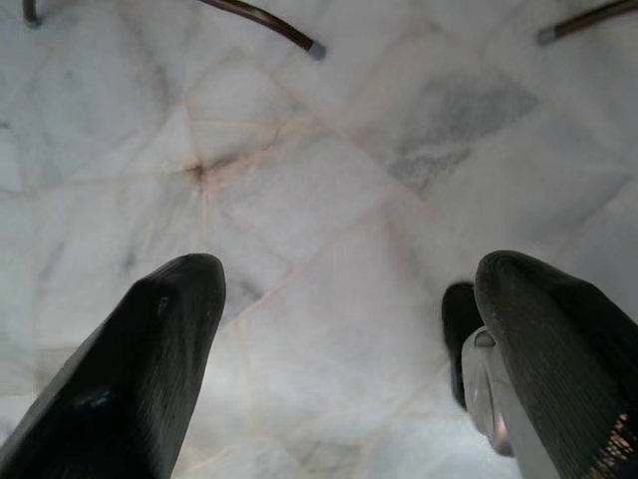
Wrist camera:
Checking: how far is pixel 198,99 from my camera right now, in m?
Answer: About 0.77 m.
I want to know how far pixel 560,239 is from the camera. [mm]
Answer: Looks like 623 mm.
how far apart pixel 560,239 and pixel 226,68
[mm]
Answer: ~656 mm
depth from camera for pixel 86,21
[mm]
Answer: Roughly 862 mm from the viewpoint.
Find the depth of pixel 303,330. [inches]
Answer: 27 in, roughly.
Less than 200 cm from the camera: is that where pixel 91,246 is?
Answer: Yes
